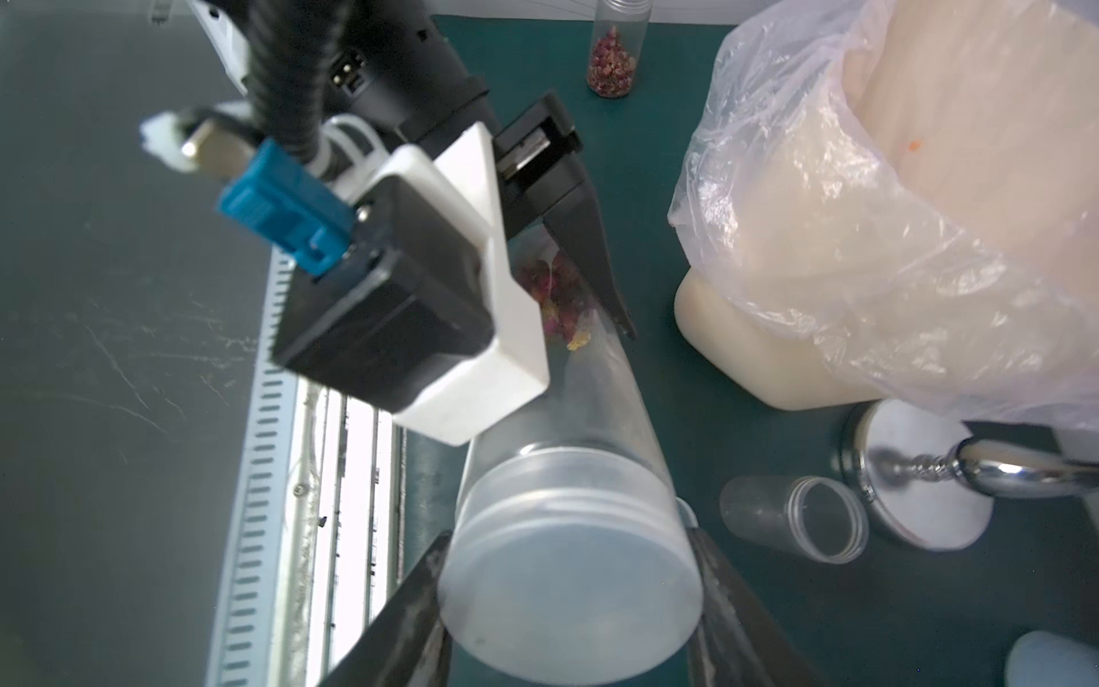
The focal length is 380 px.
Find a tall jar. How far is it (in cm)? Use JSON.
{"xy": [620, 24], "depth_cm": 45.0}
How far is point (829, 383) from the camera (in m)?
0.303
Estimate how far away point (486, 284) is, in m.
0.082
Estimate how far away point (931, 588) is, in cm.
37.8
